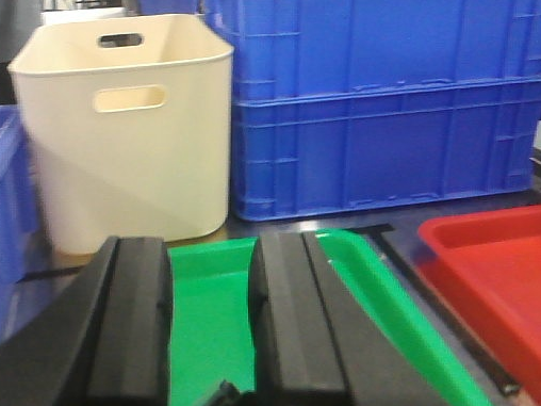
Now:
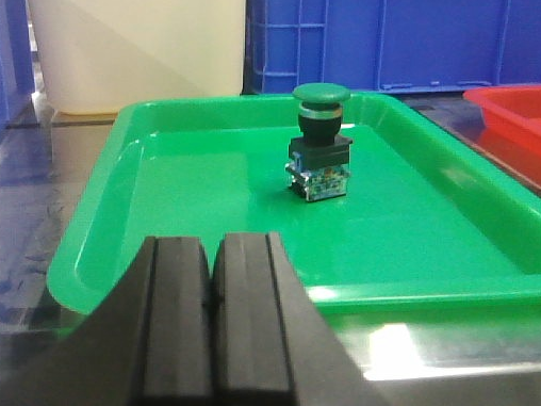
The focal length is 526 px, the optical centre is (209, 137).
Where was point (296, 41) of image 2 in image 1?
[274, 173]
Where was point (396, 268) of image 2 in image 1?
out of view
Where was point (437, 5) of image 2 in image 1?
[392, 137]
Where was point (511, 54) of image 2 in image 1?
[455, 170]
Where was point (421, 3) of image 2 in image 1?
[379, 136]
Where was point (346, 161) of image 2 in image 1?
hidden
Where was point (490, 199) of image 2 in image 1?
[452, 389]
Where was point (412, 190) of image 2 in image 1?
hidden
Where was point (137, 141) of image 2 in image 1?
hidden
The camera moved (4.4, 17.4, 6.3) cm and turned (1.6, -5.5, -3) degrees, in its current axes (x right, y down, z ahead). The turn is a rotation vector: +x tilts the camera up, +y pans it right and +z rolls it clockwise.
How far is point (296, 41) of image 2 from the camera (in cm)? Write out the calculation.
Same point in image 1: (274, 173)
Lens distortion: small
Corrected for the turn = (274, 173) rotated by (-1.6, 5.5, 3) degrees = (324, 193)
Parallax in y = 193 − 41 = 152 px
Pixels from centre = 193 − 137 = 56 px
Depth = (focal length × move down − pixels from centre × move ahead) ÷ parallax = (526 × 17.4 − 56 × 6.3) ÷ 152 = (9152.4 − 352.8) ÷ 152 = 8799.6 ÷ 152 = 57.9 cm
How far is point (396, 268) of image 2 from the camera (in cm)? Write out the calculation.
Same point in image 1: out of view, so can't triangulate
Depth ≈ 28.1 cm
